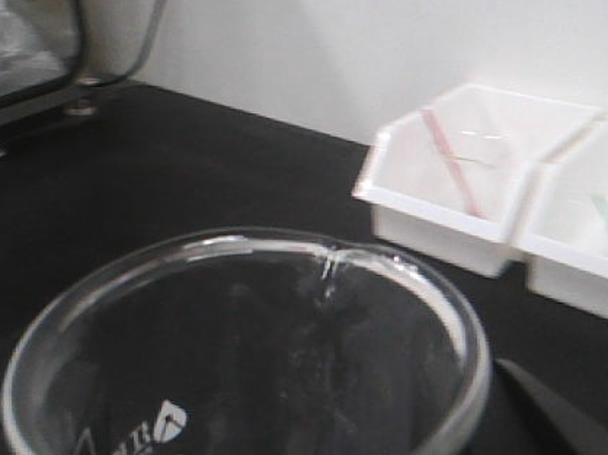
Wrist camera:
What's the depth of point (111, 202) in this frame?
0.840 m
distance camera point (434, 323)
0.109 m
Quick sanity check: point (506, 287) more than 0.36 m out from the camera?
yes
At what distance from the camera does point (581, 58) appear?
0.769 m
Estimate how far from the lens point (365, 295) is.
0.121 m
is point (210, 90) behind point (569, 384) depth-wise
yes
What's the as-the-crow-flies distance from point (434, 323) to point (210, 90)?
1.078 m
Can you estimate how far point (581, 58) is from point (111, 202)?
0.541 m
